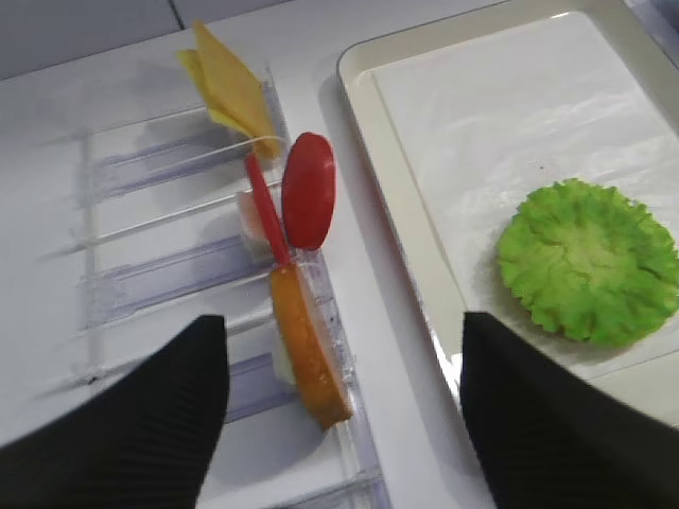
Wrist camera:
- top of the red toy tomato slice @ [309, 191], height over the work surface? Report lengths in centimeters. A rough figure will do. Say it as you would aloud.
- Seven centimetres
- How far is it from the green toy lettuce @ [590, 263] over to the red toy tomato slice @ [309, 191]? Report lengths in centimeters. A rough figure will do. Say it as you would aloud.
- Nineteen centimetres
